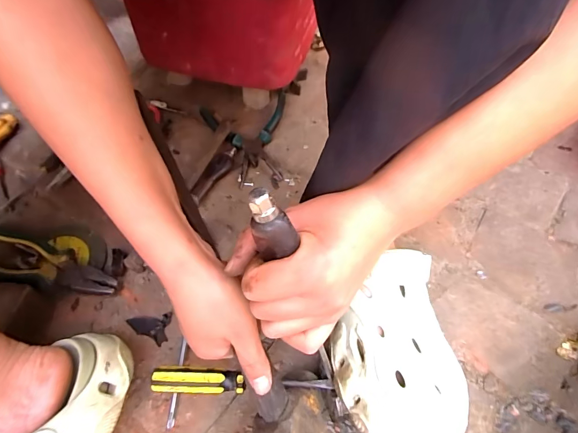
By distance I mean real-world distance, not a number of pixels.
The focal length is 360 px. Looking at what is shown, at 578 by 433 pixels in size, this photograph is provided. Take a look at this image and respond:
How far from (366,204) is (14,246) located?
0.429 metres

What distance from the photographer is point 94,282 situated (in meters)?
0.414

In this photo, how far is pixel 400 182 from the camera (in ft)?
0.824

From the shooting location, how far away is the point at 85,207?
19.33 inches

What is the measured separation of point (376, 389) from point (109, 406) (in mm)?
227

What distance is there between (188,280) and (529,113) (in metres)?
0.247

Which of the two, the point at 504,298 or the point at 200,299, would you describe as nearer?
the point at 200,299

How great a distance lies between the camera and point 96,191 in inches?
9.59

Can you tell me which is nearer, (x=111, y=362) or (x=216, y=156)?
(x=111, y=362)

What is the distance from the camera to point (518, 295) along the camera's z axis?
450 millimetres

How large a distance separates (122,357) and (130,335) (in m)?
0.065

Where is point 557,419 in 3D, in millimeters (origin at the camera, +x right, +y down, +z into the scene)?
(272, 205, 377)

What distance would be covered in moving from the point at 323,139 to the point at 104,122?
0.399 m

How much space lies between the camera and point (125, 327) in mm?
407

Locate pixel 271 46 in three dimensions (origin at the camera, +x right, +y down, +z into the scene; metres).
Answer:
(-0.025, -0.237, 0.501)

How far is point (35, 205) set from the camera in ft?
1.612

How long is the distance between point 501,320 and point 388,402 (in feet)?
0.732

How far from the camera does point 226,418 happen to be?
1.206 feet

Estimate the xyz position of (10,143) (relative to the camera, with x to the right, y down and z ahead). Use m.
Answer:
(-0.422, -0.112, 0.547)

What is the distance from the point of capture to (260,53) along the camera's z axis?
19.96 inches

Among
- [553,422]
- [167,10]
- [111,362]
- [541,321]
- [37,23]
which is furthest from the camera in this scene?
[167,10]

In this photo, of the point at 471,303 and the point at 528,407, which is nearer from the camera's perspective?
the point at 528,407

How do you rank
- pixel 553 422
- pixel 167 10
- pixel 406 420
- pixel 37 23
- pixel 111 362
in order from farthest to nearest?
pixel 167 10, pixel 553 422, pixel 111 362, pixel 406 420, pixel 37 23
